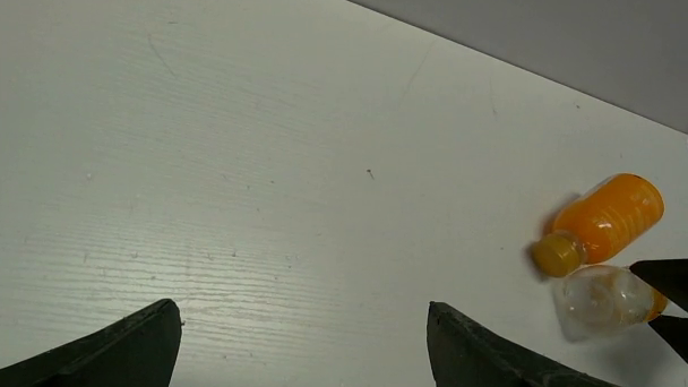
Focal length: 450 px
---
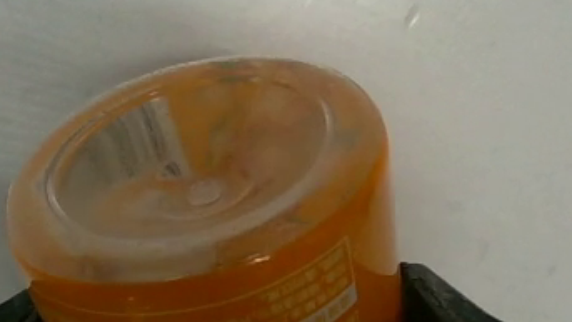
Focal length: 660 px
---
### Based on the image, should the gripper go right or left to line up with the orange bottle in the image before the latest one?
right

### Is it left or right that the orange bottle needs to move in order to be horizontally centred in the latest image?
right

